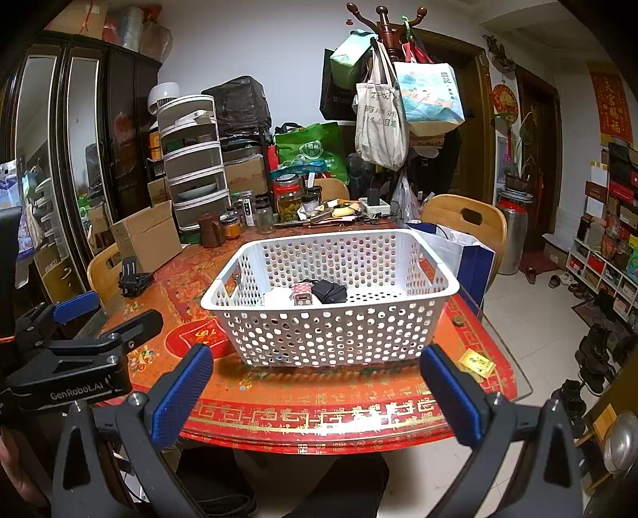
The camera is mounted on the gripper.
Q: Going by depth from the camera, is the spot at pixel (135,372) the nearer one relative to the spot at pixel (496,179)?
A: yes
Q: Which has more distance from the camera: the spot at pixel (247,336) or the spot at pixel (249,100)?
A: the spot at pixel (249,100)
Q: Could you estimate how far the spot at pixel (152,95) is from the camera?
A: about 100.0 centimetres
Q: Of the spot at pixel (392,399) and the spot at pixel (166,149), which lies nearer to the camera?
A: the spot at pixel (392,399)
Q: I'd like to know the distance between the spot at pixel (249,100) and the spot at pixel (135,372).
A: about 137.2 centimetres
